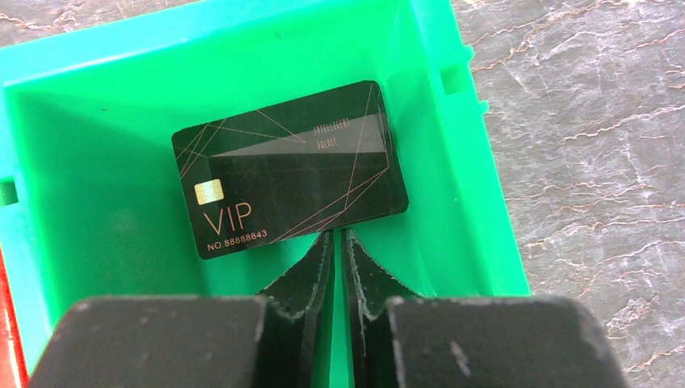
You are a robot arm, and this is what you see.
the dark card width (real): 5.3 cm.
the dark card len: 8.5 cm.
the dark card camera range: 13.9 cm.
